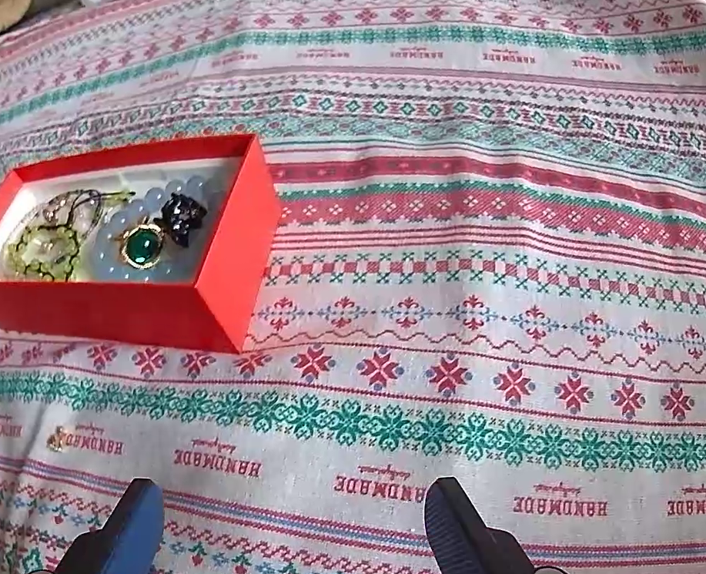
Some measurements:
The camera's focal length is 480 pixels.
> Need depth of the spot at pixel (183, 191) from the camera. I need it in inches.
Roughly 8.9 inches
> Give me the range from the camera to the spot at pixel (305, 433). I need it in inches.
Roughly 7.3 inches
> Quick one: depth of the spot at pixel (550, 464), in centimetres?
Roughly 17.0 centimetres
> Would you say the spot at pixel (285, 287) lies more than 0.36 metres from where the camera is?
No
